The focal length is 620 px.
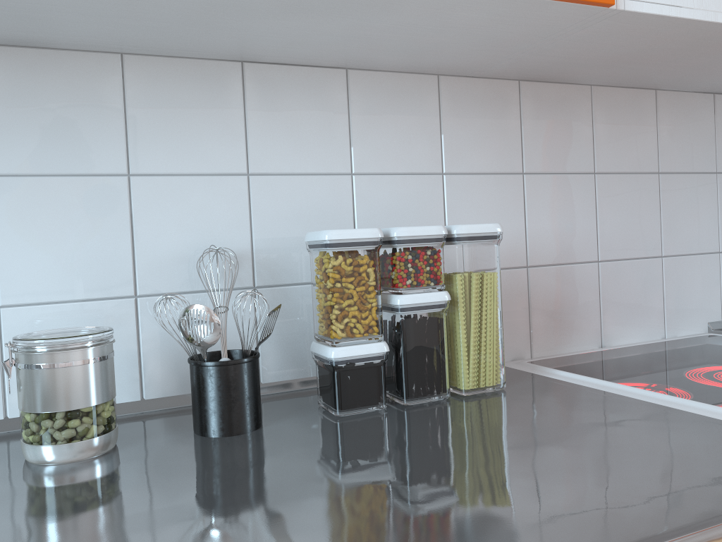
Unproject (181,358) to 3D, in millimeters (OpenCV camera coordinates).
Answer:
(-254, 150, 987)

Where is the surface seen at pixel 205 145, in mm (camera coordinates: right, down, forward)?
(-219, -190, 1001)

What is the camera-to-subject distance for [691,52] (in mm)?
1113

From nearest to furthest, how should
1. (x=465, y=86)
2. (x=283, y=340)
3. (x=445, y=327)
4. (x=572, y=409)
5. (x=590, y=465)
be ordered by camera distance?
(x=590, y=465), (x=572, y=409), (x=445, y=327), (x=283, y=340), (x=465, y=86)

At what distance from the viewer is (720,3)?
0.96 meters

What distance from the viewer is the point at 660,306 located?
1392 mm

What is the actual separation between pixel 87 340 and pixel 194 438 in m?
0.19

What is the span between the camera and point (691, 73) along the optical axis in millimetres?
1259

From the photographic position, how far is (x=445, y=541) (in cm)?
49

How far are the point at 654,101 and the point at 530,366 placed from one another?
69 centimetres

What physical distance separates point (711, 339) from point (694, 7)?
28.1 inches

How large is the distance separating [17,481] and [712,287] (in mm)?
1455

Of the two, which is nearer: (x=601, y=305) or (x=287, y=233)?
(x=287, y=233)

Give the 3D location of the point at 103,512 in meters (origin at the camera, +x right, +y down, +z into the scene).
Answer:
(-0.22, 0.23, 0.58)

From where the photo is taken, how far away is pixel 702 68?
4.02 feet

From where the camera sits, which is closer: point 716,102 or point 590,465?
point 590,465

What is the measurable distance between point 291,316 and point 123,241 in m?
0.30

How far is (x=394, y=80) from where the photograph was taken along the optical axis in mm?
1133

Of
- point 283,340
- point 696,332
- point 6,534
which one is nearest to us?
point 6,534

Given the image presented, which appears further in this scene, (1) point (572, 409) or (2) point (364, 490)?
(1) point (572, 409)

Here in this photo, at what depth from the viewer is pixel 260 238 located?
1036mm

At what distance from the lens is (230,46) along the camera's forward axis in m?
0.95

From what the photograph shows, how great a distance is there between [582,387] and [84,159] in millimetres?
833
